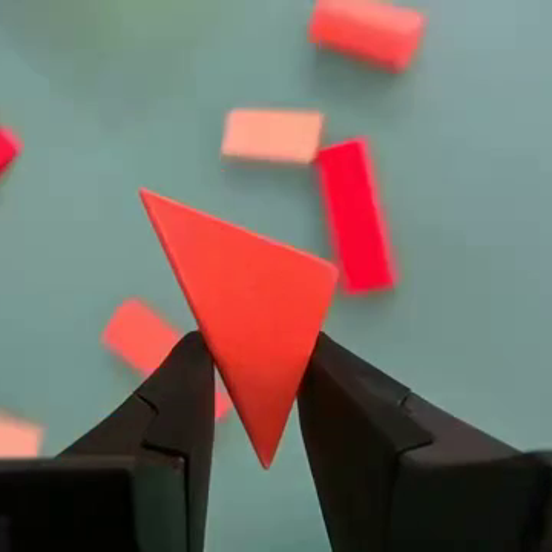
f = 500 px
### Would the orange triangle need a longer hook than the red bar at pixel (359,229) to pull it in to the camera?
no

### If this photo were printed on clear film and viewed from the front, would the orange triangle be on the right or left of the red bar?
left

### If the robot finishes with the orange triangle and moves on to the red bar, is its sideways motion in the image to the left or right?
right

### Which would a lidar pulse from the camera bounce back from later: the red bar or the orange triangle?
the red bar

